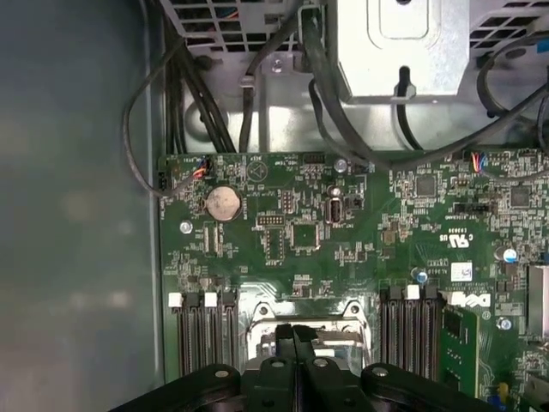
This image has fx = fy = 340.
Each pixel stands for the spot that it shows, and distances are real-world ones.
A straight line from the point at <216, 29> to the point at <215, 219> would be 10.6 centimeters long.
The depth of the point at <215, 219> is 20.7 centimeters.
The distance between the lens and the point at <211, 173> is 20.7 centimeters.
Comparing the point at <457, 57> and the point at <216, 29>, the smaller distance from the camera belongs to the point at <457, 57>.
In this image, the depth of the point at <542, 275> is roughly 19.7 centimeters.
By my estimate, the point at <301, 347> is 13.1 centimeters from the camera.
